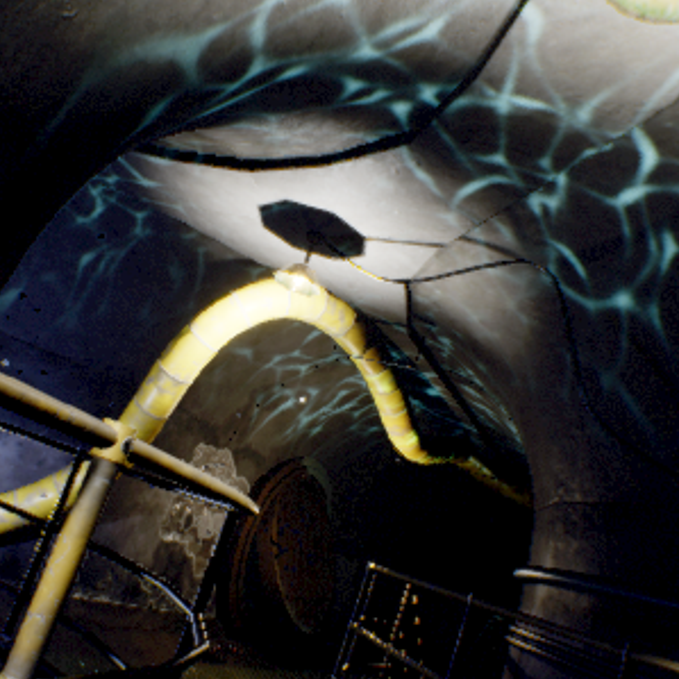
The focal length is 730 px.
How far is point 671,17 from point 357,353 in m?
5.92

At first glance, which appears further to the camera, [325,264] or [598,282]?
[325,264]

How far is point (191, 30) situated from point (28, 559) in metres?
6.77

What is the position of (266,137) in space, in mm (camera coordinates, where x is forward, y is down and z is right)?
(5198, -1420, -545)

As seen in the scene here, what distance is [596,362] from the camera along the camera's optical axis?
5592mm

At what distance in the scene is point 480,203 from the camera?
5.19 meters

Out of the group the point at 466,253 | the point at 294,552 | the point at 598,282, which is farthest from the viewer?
the point at 294,552

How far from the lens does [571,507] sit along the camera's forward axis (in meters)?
5.99

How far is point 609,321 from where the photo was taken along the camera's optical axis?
535cm

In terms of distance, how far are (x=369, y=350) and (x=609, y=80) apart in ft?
16.3

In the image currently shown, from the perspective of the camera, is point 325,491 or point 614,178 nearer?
point 614,178

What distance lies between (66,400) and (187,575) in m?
3.31

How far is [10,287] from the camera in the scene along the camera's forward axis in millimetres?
7888

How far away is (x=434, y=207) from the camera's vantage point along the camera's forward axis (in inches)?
214

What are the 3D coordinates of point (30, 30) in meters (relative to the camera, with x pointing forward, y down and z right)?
(2.46, -1.06, -1.08)

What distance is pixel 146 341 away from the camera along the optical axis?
8.42 m

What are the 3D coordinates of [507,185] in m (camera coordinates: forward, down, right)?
(4.89, -0.98, 1.04)

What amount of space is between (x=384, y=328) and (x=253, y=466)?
12.1ft

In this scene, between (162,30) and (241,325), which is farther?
(241,325)

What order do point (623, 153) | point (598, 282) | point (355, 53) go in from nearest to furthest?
point (355, 53), point (623, 153), point (598, 282)

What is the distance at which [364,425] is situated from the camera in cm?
1223

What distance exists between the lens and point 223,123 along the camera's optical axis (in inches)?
179

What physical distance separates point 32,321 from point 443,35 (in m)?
5.97
